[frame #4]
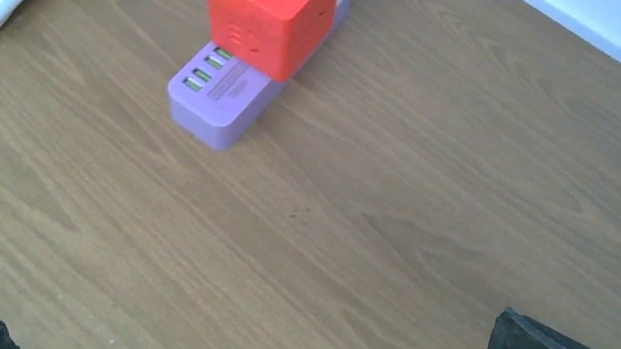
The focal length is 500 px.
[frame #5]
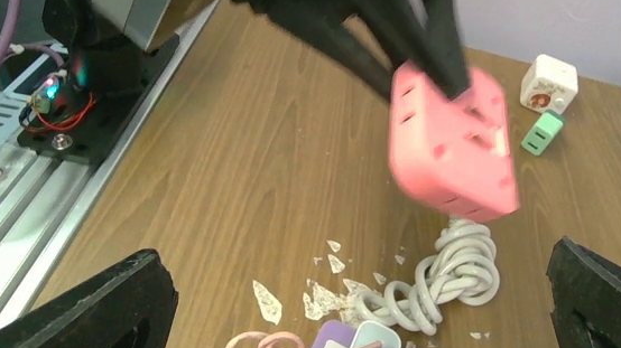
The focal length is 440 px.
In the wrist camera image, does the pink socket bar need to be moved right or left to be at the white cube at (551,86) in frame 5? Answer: right
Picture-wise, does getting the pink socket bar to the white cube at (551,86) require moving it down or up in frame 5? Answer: up
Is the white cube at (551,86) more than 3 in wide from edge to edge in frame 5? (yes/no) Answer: no
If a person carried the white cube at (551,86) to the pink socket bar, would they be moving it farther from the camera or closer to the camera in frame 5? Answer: closer
